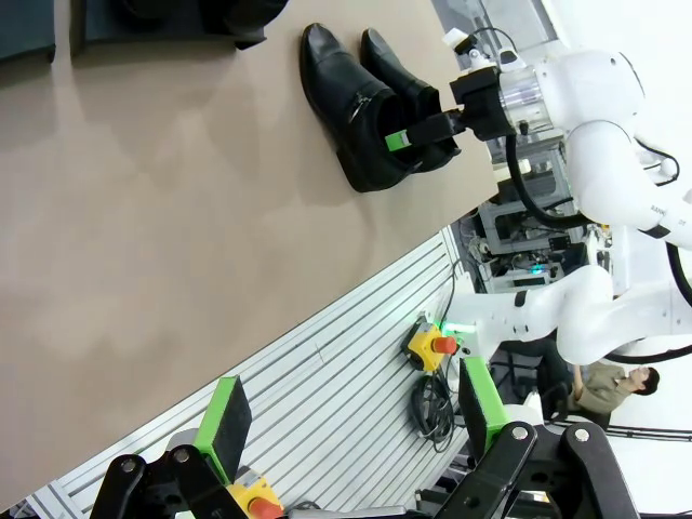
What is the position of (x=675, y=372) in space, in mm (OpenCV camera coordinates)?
(2723, 879, 2364)

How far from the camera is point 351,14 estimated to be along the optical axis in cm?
61.2

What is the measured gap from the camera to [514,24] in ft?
10.79

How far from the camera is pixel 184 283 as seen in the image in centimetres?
38.4

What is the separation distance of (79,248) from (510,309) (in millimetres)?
808

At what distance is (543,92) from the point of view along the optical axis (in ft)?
1.27

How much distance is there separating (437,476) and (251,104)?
94.2cm

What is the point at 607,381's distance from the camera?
7.335ft

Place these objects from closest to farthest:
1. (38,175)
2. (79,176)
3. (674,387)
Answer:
(38,175) < (79,176) < (674,387)

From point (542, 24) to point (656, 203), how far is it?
3.92 metres

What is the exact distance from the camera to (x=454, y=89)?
1.512 feet

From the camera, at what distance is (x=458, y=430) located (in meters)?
0.93

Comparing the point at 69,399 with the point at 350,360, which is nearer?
the point at 69,399

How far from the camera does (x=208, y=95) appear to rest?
416 mm

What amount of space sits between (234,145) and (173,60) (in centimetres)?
13.0

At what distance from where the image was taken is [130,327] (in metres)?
0.34

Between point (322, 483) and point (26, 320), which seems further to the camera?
point (322, 483)

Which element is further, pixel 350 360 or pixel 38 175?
pixel 350 360

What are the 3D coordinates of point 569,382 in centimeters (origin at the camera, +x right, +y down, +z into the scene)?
(149.4, 77.8, 228.4)

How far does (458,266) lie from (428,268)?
14.3 cm

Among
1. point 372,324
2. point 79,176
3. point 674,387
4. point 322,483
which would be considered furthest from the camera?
point 674,387

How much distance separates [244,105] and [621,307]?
0.72m

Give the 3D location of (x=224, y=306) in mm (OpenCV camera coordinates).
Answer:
(-134, 44, 415)
